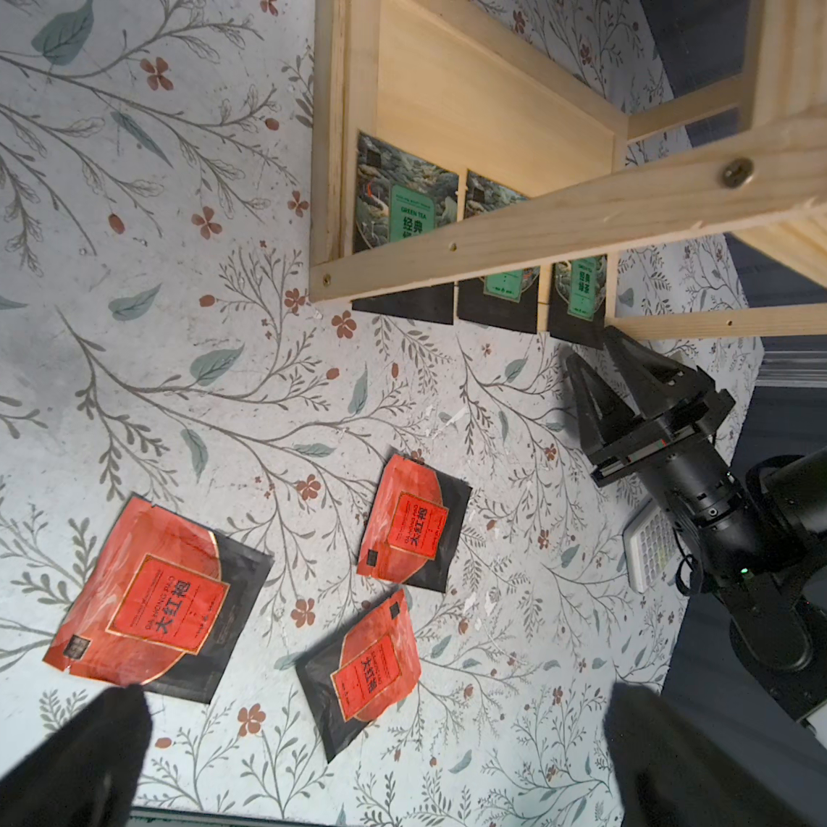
Which word wrongly describes where the orange-red-fronted packet seen at 162,607 is relative to the orange-red packet seen at 423,499, left or right?
Answer:
right
Should the gripper head right in the camera's view if it wants to get sideways closer to the orange-red-fronted packet seen at 162,607?
Answer:
no
